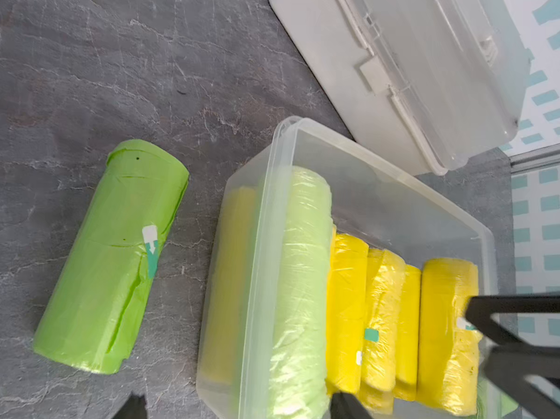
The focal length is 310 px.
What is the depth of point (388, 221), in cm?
32.9
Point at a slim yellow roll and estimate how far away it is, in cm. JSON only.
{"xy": [448, 342], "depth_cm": 30.1}
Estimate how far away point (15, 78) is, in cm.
19.5
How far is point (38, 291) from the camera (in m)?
0.190
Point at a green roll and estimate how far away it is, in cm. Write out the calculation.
Position in the image: (89, 324)
Opposite edges: (75, 240), (154, 273)
Size in pixels = sqrt((154 - 75)^2 + (273 - 240)^2) = 86 px
Physical size: about 4.7 cm
Depth = focal length * physical size / size in pixels = 310 * 4.7 / 86 = 16.9 cm
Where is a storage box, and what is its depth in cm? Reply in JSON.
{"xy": [385, 208], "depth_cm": 30.1}
